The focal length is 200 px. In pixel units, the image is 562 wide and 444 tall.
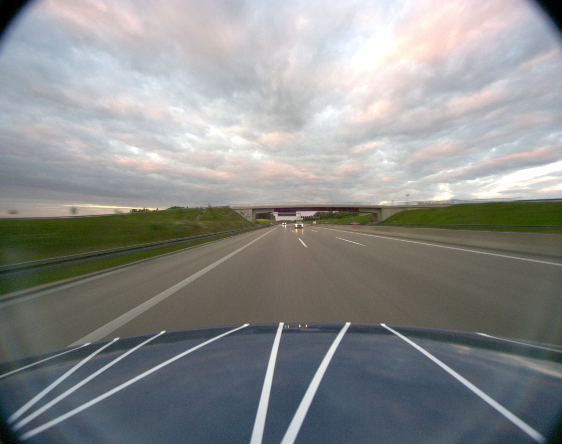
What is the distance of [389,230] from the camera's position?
18459 millimetres

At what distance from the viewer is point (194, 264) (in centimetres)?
819

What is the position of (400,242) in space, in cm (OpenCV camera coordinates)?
(840, 128, 1397)

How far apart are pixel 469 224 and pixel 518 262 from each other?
1427 inches

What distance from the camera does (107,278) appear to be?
6.37 meters

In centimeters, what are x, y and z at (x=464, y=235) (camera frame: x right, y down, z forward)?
(989, 60, 1068)

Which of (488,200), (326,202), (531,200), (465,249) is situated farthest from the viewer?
(326,202)

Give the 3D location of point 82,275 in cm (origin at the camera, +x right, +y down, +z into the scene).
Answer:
(-640, 163, 632)

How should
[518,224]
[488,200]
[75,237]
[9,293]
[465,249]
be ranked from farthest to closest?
[488,200] → [518,224] → [465,249] → [75,237] → [9,293]

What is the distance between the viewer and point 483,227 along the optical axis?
27.6 metres

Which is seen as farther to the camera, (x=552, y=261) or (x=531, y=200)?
(x=531, y=200)

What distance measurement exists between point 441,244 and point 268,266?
1117cm

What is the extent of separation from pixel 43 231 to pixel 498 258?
18.6 meters

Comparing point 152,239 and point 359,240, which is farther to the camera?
point 359,240

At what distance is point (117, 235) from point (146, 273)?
6.45m

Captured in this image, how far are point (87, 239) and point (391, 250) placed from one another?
15.2 meters

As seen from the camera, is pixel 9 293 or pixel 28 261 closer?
pixel 9 293

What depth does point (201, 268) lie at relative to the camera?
744cm

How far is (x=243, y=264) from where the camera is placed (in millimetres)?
7903

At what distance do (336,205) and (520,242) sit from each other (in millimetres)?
59548

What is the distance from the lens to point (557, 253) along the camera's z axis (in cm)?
695

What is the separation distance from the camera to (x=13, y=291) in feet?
16.3

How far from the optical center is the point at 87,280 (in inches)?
236
